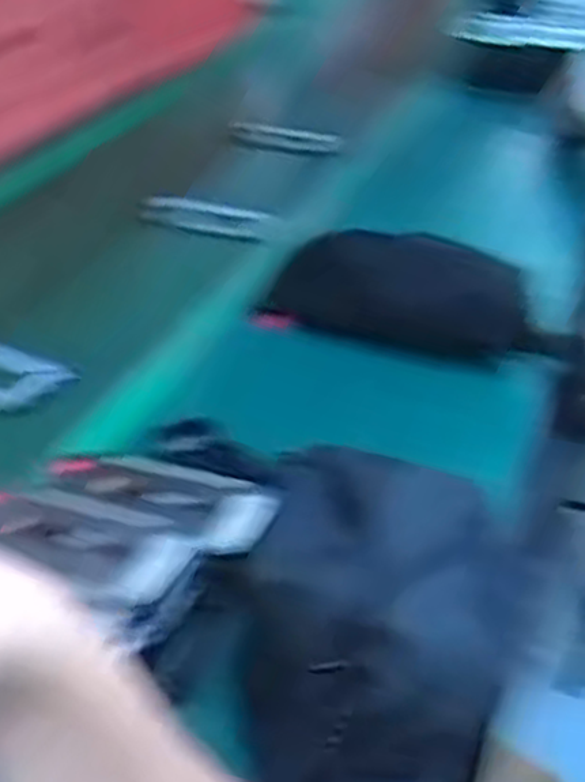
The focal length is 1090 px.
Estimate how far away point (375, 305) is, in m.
1.015
